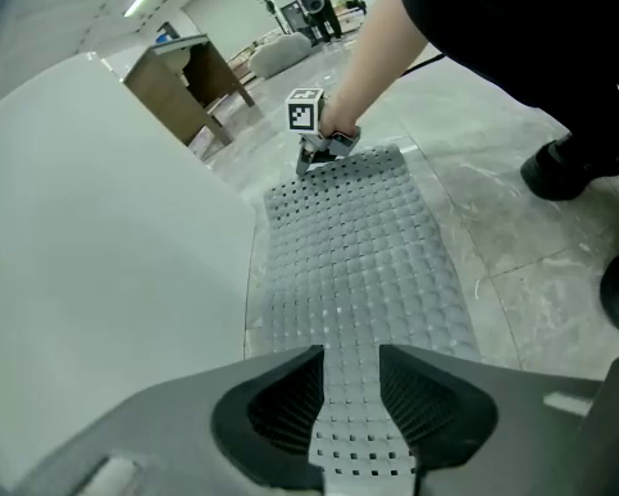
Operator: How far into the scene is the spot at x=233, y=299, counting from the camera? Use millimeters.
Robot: 415mm.
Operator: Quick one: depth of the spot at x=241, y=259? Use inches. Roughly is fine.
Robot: 19in.
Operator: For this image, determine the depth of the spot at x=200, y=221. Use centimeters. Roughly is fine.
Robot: 41cm.
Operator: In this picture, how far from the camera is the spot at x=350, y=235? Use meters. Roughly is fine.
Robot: 0.38m.
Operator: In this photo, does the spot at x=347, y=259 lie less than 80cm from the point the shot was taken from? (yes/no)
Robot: Yes.
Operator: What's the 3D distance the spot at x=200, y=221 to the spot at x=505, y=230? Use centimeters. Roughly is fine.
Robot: 60cm.
